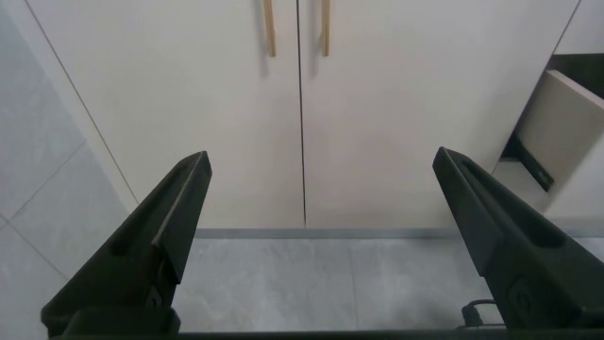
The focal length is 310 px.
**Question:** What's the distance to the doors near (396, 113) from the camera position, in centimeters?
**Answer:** 52.5

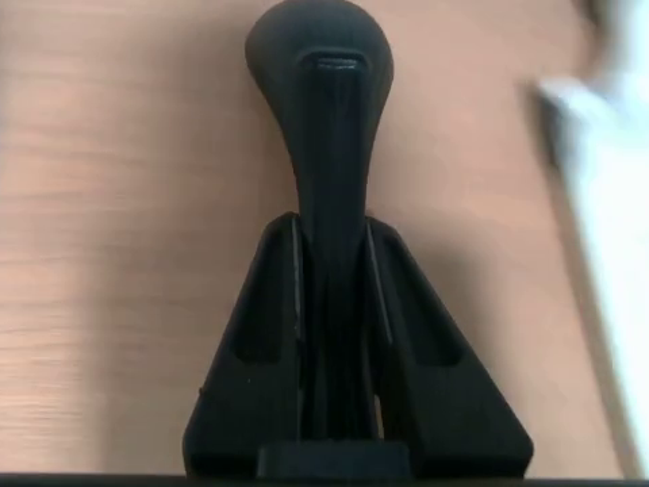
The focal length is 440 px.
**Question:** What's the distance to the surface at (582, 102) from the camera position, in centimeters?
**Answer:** 16.8

